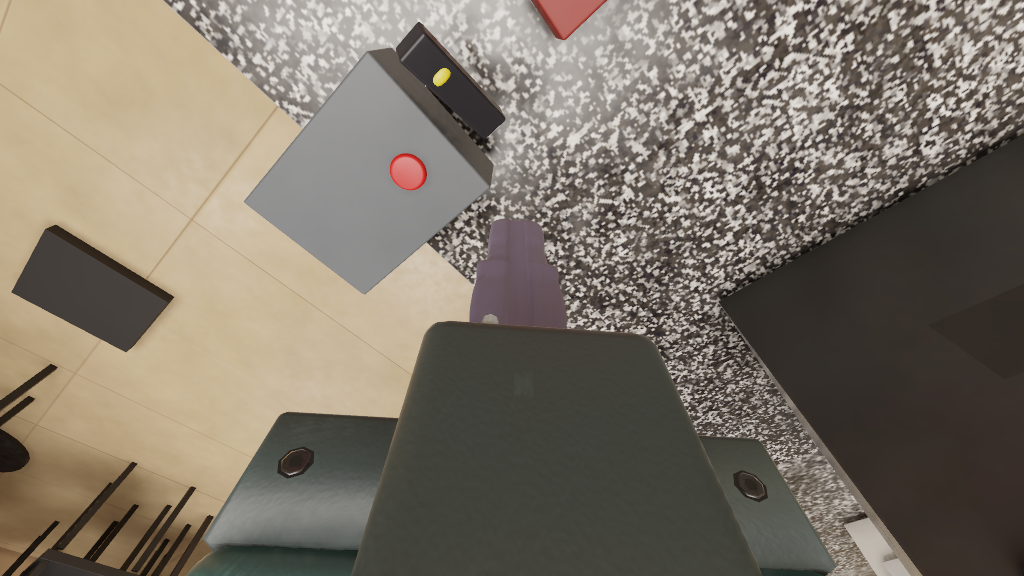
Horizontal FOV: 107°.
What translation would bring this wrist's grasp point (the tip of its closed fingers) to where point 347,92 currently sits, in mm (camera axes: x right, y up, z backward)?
(-114, 111, -95)

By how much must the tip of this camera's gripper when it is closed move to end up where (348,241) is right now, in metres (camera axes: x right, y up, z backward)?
(-0.140, 0.017, -0.159)

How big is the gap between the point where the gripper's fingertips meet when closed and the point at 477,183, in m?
0.146

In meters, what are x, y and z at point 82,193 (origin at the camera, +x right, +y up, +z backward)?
(-1.471, 0.324, -1.318)

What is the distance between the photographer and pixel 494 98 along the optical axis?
341 millimetres

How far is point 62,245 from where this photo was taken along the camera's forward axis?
1.385 meters

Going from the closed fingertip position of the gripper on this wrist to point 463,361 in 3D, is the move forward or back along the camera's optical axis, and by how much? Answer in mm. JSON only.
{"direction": "back", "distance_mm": 123}

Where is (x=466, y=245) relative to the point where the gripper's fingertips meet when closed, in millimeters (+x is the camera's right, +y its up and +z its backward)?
(-52, 25, -256)

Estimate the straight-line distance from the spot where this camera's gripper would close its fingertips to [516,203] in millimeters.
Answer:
238

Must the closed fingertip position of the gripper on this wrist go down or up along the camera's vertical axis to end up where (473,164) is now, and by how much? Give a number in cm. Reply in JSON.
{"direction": "up", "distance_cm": 7.3}

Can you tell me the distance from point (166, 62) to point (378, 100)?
132.7 cm

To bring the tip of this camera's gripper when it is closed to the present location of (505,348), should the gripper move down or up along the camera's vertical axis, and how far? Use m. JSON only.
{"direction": "down", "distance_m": 0.029}

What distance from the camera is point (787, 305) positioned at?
389 mm

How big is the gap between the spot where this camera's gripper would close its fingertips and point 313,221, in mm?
224

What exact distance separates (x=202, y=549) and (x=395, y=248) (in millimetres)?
3876

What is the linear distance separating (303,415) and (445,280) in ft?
4.811

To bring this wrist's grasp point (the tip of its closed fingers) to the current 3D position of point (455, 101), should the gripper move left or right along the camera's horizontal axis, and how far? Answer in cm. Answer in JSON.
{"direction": "left", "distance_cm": 3.8}

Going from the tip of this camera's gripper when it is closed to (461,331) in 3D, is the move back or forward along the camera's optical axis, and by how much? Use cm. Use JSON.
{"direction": "back", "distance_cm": 11.8}

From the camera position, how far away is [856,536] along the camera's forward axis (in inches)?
28.62

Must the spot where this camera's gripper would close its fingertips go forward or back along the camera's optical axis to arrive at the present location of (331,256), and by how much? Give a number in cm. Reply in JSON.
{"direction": "forward", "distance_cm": 16.7}
